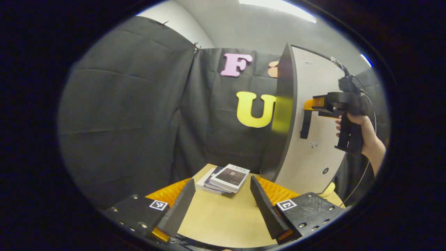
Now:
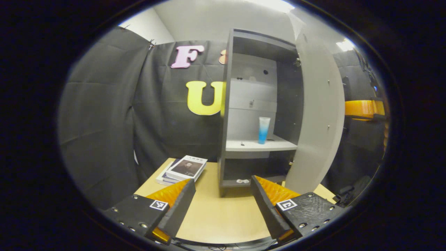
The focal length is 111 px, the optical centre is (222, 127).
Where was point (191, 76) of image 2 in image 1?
[241, 86]
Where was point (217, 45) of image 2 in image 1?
[264, 57]
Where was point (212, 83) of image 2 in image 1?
[262, 96]
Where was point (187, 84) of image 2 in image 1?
[237, 94]
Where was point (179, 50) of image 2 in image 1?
[227, 57]
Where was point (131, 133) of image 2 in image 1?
[173, 135]
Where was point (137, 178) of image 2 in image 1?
[169, 179]
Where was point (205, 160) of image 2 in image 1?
[248, 171]
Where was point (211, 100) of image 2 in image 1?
[260, 113]
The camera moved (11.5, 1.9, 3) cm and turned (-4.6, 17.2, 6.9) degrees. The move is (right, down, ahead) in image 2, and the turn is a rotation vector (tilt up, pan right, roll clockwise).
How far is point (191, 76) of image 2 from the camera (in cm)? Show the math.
Same point in image 1: (241, 86)
Lens distortion: too large to triangulate
Depth by eye ≈ 85.4 cm
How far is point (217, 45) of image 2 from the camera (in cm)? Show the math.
Same point in image 1: (264, 57)
Lens distortion: too large to triangulate
Depth by eye ≈ 85.2 cm
